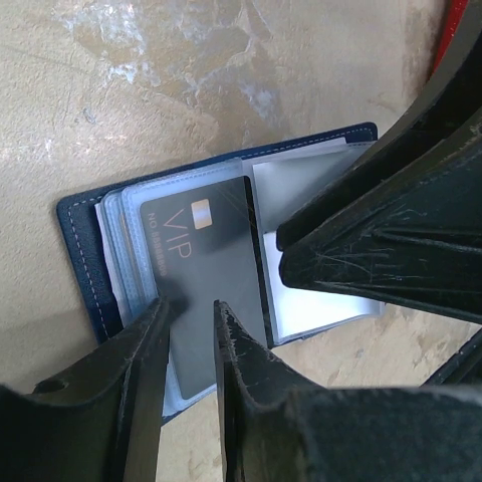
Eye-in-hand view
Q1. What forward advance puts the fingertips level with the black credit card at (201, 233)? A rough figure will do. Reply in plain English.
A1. Measured along the approach axis, the fingertips are short of the black credit card at (201, 233) by 0.03 m.

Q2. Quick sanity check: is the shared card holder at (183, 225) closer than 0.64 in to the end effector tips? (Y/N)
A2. N

